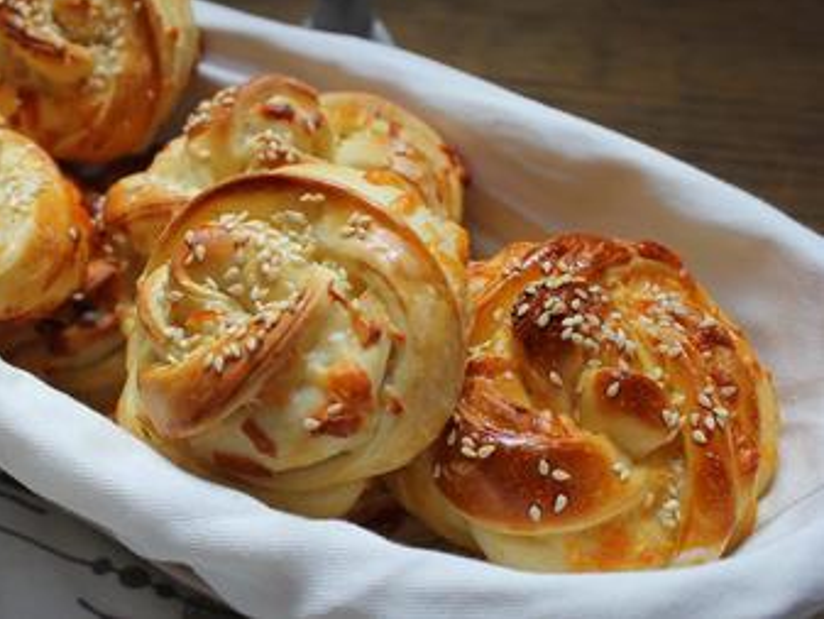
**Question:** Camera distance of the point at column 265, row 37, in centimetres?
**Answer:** 62.9 centimetres

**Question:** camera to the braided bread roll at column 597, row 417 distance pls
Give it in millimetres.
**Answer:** 506 millimetres

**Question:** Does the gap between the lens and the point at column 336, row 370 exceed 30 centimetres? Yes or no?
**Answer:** yes

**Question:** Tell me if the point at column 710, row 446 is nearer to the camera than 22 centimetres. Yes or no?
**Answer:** no

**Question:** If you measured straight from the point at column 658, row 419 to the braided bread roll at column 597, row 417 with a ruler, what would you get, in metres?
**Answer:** 0.015 metres

